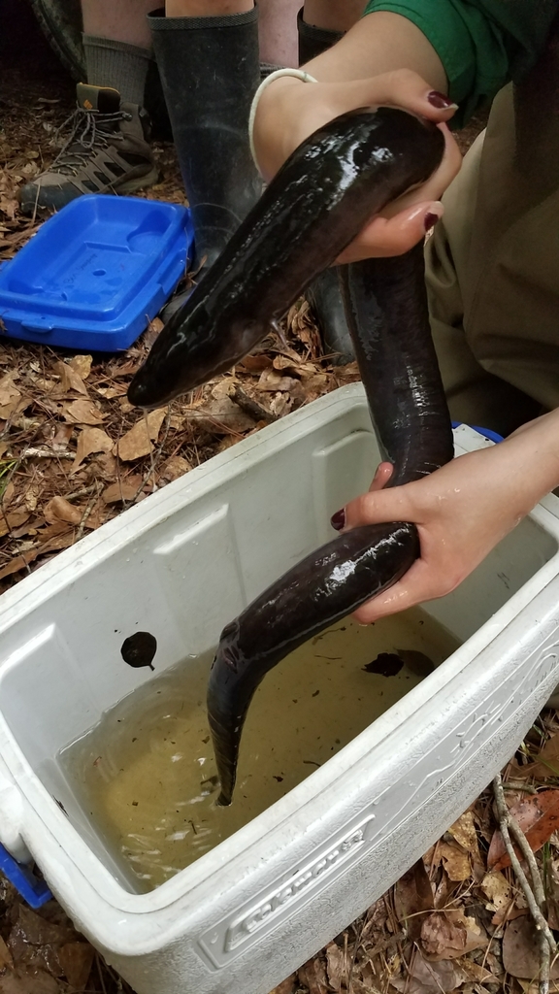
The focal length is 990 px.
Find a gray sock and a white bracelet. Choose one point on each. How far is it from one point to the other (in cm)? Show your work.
Gray sock: pixel (117, 67), depth ≈ 131.0 cm
White bracelet: pixel (261, 90), depth ≈ 69.8 cm
Gap across the image ≈ 34.8 cm
Depth gap = 131.0 − 69.8 = 61.2 cm
Distance = √(gap across the image² + depth gap²) = √(34.8² + 61.2²) = 70.4 cm
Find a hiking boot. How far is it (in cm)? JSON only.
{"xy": [95, 153], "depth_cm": 128.8}
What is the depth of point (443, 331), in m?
0.936
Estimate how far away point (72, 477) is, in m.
0.979
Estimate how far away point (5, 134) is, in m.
1.440
